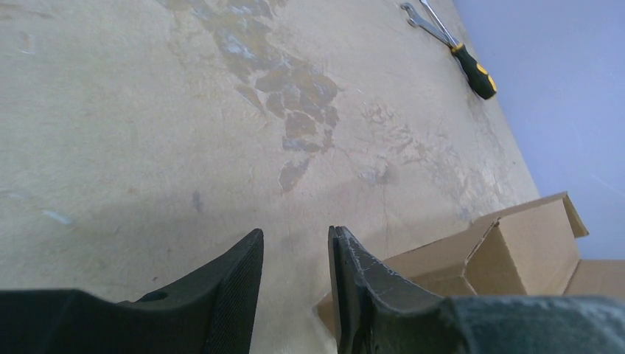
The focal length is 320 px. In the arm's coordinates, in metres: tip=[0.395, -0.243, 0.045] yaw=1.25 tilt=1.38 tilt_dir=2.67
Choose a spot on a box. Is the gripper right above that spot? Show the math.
Box: at (511, 256)
Where the gripper would land: (263, 246)
Gap right in the image ≈ 0.082 m
Gap up in the image ≈ -0.010 m
Image right, in the arm's axes = (cos(yaw), sin(yaw)) = (cos(1.25), sin(1.25)) = (0.315, 0.949)
Image up, in the arm's axes = (-sin(yaw), cos(yaw)) = (-0.949, 0.315)
Move = gap right × image right + gap up × image up = 0.082 × (0.315, 0.949) + (-0.010) × (-0.949, 0.315) = (0.035, 0.075) m
New position = tip + move = (0.395, -0.243) + (0.035, 0.075) = (0.430, -0.168) m
Distance to move = √(0.035² + 0.075²) = 0.083 m
Lined up (within 0.02 m)? 0.083 ≥ 0.02, so no
